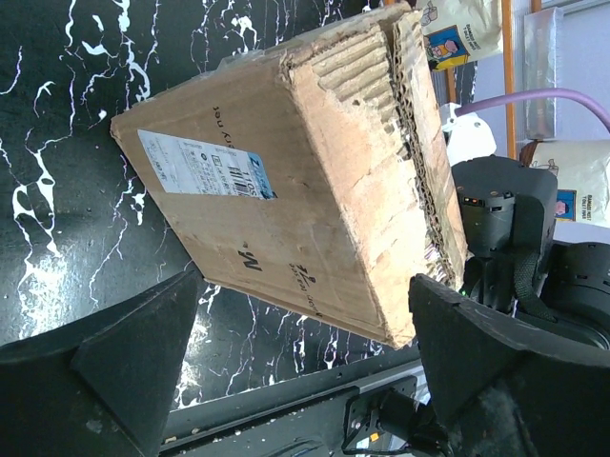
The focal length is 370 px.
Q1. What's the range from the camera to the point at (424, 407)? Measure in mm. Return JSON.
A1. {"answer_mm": 552}

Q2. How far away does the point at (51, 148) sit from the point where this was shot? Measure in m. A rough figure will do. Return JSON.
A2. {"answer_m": 0.27}

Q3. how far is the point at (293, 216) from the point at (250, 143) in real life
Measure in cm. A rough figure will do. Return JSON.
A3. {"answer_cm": 4}

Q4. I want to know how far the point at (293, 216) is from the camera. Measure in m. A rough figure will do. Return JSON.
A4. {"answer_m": 0.20}

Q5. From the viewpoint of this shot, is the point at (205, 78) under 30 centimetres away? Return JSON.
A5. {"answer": true}

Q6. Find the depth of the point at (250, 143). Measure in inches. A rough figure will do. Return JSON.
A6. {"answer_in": 7}

